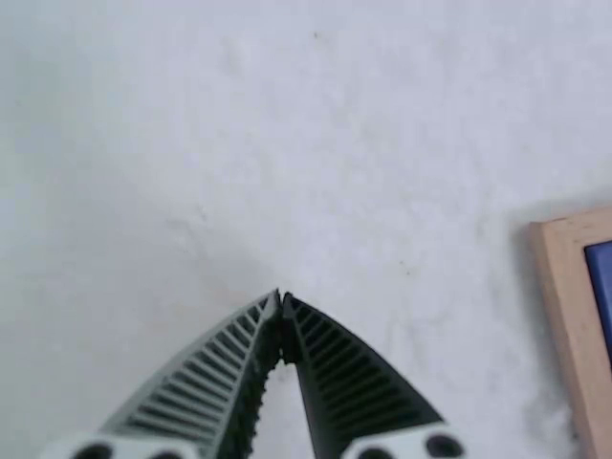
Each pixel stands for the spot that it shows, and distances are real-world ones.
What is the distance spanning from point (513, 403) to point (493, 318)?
26 mm

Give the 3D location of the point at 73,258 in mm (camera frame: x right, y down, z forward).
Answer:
(-69, 11, 136)

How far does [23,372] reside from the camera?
0.466 feet

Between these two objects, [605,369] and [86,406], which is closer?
[605,369]

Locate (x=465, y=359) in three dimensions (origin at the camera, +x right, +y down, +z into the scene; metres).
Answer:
(0.049, 0.039, 0.128)

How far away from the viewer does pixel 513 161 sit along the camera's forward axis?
0.400ft

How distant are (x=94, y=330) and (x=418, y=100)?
120 mm

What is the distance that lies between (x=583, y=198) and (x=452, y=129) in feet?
0.13

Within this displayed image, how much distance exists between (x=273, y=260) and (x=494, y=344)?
6.9cm

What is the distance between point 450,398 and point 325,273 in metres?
0.05

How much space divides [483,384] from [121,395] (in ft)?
0.36

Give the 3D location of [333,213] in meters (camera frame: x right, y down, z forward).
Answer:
(0.011, -0.003, 0.127)

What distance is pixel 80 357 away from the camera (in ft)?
0.46

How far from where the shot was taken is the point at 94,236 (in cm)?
13.5

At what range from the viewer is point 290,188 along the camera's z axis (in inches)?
5.03

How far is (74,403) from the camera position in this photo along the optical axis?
0.463 feet

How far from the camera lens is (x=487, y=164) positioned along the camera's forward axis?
0.12 metres

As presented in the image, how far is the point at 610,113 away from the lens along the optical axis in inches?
4.73

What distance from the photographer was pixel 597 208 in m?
0.12
